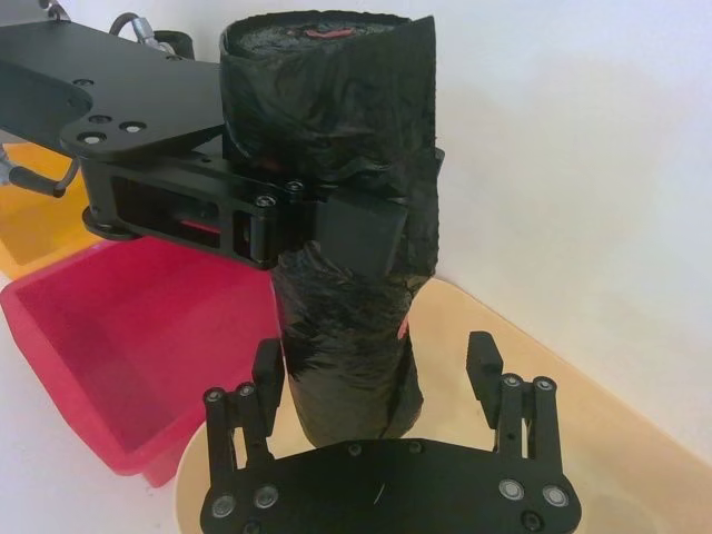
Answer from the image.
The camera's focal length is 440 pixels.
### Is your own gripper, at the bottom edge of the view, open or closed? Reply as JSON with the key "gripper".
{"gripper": "open"}

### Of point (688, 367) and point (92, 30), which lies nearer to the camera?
point (92, 30)

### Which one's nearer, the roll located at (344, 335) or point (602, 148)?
the roll located at (344, 335)

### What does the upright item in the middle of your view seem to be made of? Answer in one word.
Plastic

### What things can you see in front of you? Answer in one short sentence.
I can see a black roll held by another gripper, a red bin, an orange-yellow bin, a cream-coloured container and a white wall.

